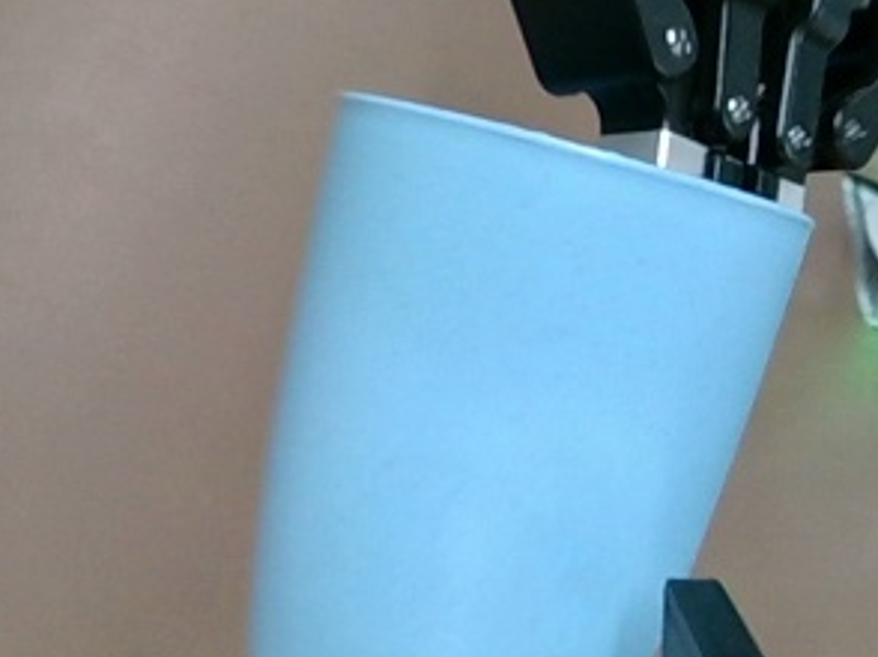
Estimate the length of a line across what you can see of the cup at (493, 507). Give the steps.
Physical size: about 6.2 cm
Edges: (273, 447), (690, 561)
Size in the image = sqrt((690 - 273)^2 + (561 - 447)^2) = 432 px
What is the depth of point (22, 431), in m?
0.589
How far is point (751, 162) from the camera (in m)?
0.202
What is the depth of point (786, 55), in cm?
20.7
